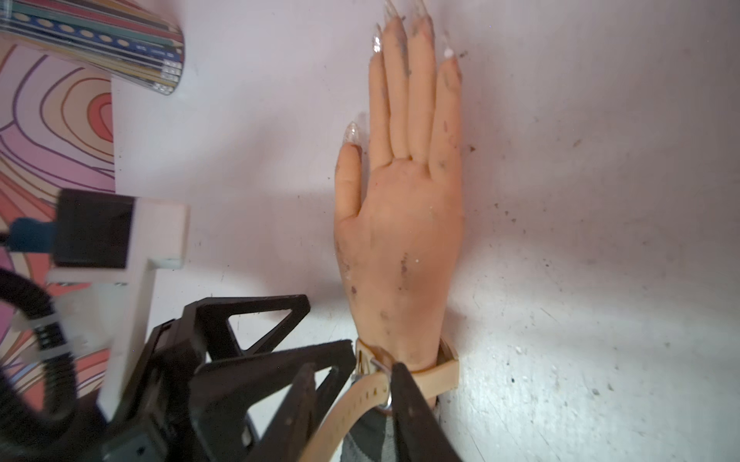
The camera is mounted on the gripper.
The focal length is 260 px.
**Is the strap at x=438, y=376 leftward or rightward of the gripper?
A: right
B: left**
A

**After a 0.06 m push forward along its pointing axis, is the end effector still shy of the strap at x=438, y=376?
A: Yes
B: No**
B

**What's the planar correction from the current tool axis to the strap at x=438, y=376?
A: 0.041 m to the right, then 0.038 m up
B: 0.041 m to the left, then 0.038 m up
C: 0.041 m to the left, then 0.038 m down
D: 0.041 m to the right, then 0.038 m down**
D

